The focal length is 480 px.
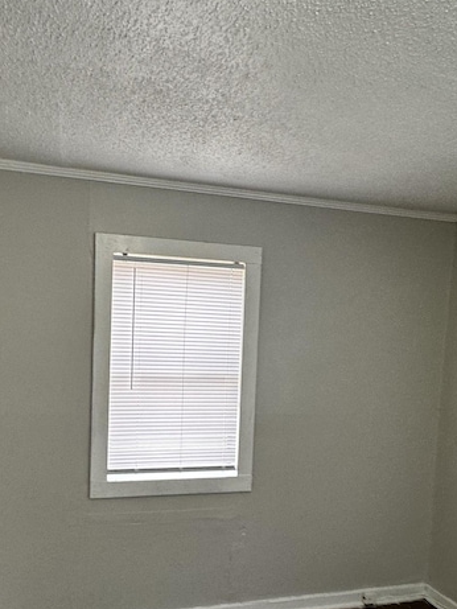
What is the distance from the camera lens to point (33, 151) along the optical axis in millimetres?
2315

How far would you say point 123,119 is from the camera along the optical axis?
1988 mm

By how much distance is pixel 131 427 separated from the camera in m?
2.59

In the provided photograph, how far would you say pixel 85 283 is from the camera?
99.9 inches

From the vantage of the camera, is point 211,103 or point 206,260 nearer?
point 211,103

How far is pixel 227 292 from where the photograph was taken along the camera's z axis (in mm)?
2819

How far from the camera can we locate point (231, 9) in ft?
4.46

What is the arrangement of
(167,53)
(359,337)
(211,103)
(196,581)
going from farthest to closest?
1. (359,337)
2. (196,581)
3. (211,103)
4. (167,53)

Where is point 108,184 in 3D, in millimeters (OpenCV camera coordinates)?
(-646, -617, 2626)

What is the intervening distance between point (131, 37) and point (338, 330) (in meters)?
2.06

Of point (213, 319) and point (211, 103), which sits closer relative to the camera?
point (211, 103)

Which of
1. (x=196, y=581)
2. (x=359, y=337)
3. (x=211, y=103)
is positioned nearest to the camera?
(x=211, y=103)

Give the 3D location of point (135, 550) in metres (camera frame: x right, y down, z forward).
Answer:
(-0.53, 1.40, 2.52)

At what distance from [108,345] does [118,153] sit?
95cm

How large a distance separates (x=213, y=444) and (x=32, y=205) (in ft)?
5.38

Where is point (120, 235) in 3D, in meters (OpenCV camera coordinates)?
(-0.58, -0.35, 2.60)

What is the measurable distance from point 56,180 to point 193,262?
84 cm

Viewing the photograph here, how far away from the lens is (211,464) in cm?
275

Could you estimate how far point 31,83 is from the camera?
5.63 ft

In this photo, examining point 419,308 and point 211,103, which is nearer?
point 211,103

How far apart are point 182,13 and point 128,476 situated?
2124 millimetres

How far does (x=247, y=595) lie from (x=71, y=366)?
1.74 metres

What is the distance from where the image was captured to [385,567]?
3058 millimetres
